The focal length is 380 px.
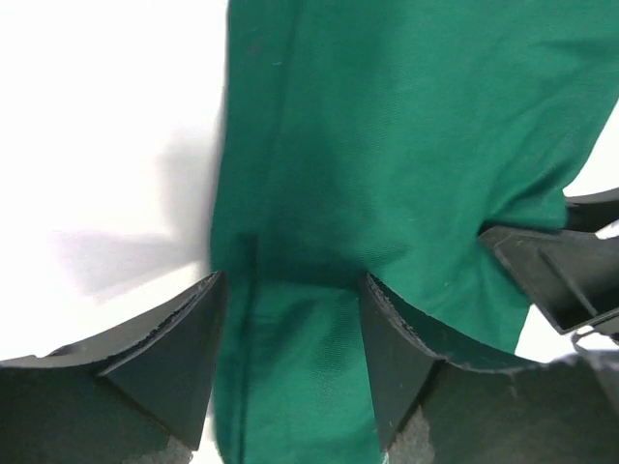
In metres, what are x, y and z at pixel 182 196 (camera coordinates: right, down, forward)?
(-0.045, -0.014, 0.136)

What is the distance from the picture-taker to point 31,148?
109 mm

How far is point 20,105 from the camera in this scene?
0.10 m

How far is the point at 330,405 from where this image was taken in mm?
179

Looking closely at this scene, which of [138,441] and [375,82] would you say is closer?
[138,441]

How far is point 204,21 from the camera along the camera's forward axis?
0.389 ft

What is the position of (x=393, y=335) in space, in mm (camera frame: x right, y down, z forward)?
(21, 24, 91)

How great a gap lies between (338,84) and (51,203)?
0.10m

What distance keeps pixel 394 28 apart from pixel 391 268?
3.74 inches

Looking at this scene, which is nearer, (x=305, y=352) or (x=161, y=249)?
(x=161, y=249)

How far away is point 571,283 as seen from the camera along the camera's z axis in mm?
231

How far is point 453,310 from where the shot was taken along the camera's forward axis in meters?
0.23

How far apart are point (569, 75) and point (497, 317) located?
15.2 centimetres

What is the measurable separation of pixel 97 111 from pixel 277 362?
0.12 metres

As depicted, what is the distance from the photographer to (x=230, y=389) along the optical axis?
163 mm

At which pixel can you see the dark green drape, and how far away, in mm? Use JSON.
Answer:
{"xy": [386, 146], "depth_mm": 145}

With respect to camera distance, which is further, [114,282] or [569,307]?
[569,307]

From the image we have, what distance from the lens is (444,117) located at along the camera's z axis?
160mm
